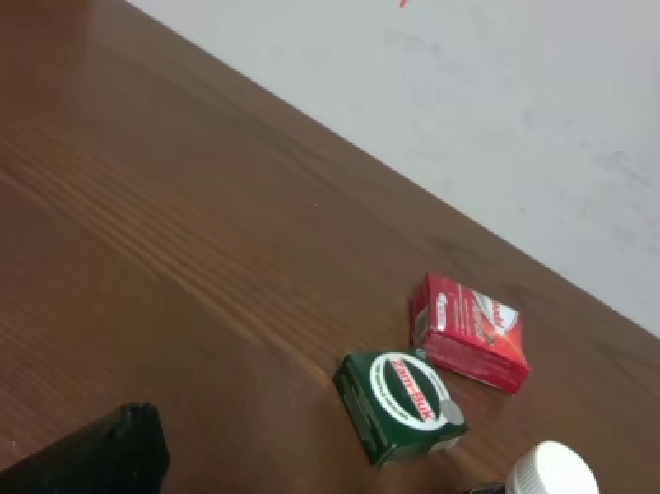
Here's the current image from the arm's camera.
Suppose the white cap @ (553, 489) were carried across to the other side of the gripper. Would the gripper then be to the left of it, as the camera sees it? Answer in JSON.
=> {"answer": "no"}
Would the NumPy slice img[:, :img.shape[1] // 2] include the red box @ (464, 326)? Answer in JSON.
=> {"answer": "no"}
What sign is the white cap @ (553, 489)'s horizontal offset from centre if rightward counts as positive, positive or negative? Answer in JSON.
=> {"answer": "positive"}
